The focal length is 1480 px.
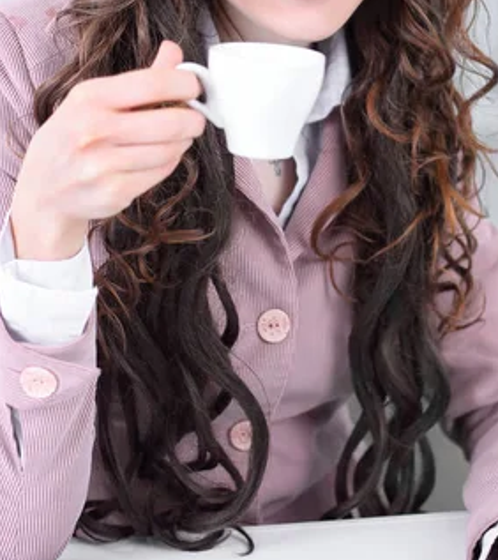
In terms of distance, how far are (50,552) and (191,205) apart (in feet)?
1.15

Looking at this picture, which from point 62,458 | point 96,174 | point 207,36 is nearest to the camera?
point 96,174

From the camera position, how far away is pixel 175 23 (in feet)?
4.51

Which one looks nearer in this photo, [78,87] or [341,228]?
[78,87]

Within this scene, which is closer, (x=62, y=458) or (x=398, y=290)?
(x=62, y=458)

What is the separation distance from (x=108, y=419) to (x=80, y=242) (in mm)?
338

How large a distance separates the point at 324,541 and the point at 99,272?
1.03 feet

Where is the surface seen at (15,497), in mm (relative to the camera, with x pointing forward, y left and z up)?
(1175, 185, -171)

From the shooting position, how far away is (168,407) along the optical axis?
4.50ft

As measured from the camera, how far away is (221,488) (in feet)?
4.51

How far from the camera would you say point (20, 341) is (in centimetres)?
111

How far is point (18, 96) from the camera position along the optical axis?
4.36 ft

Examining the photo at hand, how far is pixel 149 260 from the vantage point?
53.7 inches

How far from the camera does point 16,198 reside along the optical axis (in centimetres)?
106

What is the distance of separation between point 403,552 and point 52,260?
1.28 feet

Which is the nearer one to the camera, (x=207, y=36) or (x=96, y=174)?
(x=96, y=174)

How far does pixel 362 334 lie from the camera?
1.44m

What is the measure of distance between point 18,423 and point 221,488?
0.27 metres

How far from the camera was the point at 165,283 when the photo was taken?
1.36 meters

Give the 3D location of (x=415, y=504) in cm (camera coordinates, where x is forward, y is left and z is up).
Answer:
(150, -17, -23)

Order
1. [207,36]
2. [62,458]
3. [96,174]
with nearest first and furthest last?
[96,174]
[62,458]
[207,36]

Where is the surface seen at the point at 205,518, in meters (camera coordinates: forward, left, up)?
(1.27, 0.04, -0.20)

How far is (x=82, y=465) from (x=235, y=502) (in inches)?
6.0
